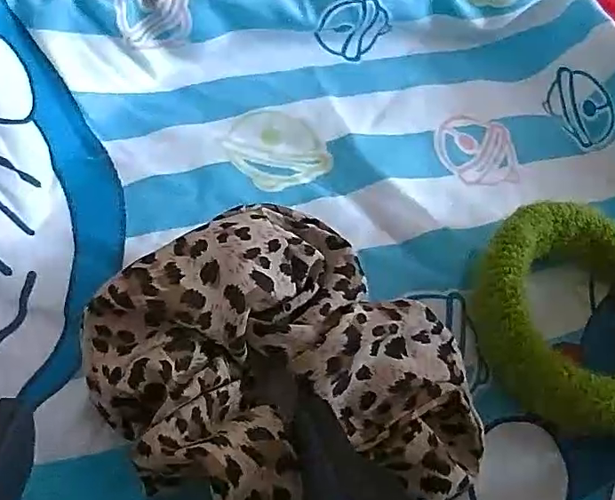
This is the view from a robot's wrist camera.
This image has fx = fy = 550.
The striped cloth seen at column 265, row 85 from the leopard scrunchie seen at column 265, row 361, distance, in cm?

12.0

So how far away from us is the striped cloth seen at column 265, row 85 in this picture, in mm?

208

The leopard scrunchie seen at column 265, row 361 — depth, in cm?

12.9

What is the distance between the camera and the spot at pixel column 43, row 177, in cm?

16.9

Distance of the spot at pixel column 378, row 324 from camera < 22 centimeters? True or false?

true

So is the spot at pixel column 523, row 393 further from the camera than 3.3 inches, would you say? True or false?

true

